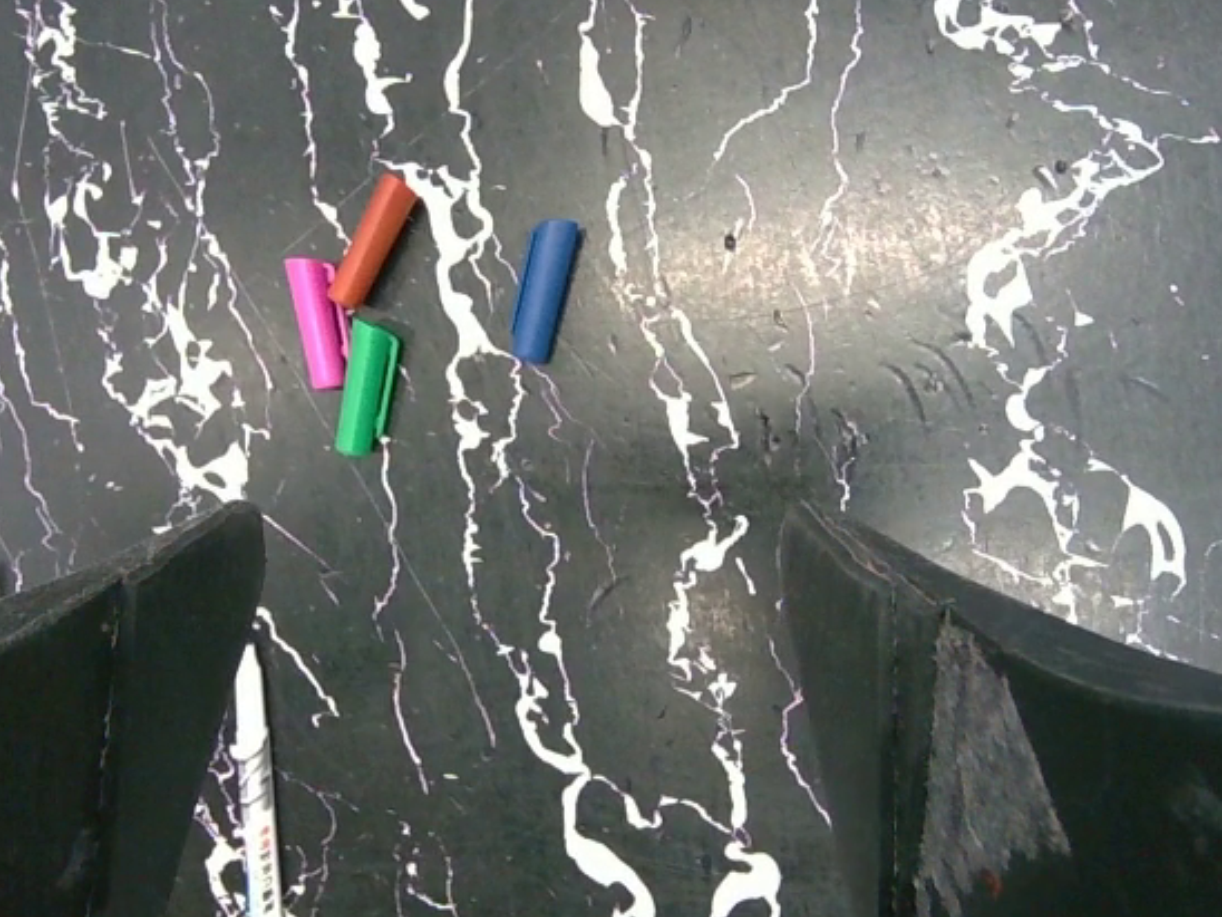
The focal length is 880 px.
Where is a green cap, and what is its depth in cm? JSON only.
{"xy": [371, 378], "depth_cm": 26.9}
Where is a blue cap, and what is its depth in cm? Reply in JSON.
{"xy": [554, 244], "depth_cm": 25.0}
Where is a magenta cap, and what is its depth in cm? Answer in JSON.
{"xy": [322, 315], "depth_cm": 27.1}
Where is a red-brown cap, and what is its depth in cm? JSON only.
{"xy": [395, 199], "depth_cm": 26.0}
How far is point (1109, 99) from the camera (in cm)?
22.2
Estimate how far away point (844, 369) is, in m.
0.243
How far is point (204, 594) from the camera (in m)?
0.121
